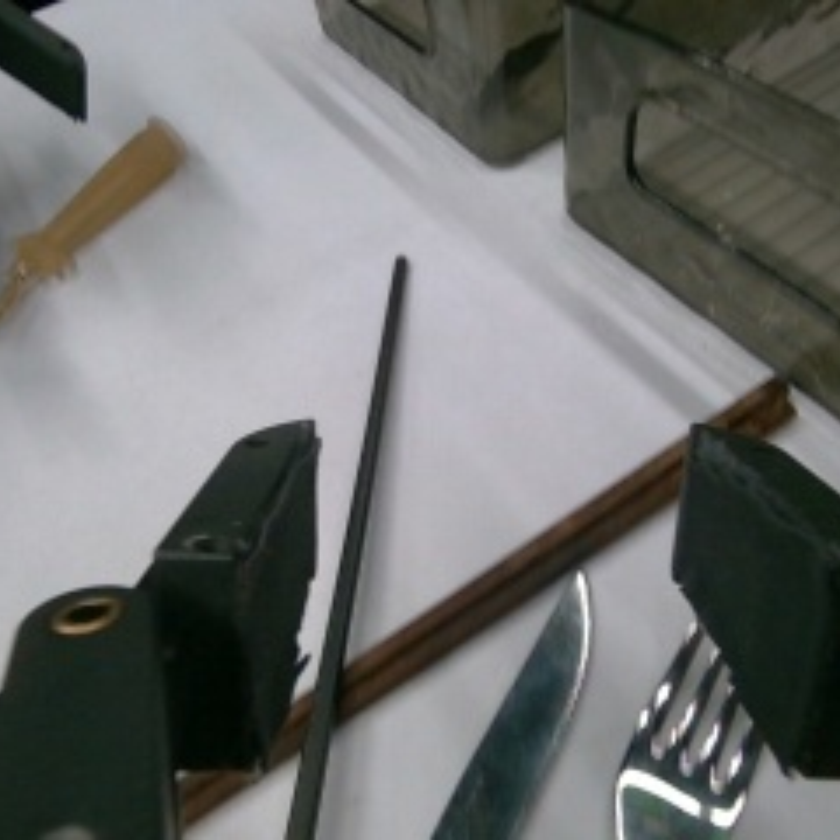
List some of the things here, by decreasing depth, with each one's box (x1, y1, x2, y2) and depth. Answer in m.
1. clear gray plastic bin: [315, 0, 564, 164]; 0.255 m
2. brown wooden chopstick: [178, 382, 794, 826]; 0.187 m
3. silver knife: [434, 570, 592, 840]; 0.160 m
4. silver fork: [616, 623, 763, 840]; 0.160 m

